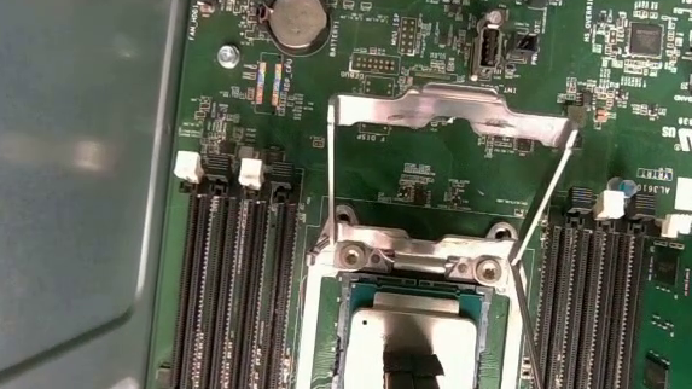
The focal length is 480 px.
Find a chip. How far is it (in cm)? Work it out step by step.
Location: (646, 41)
Opposite edges: (629, 40), (662, 40)
Apparent span = 662 − 629 = 33 px
Actual span ≈ 1.2 cm
Depth = focal length × actual span / apparent span = 480 × 1.2 / 33 = 17.5 cm
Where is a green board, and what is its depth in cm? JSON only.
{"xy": [652, 134], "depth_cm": 16.7}
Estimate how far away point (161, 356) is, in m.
0.166
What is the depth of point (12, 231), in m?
0.102
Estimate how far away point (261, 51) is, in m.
0.169
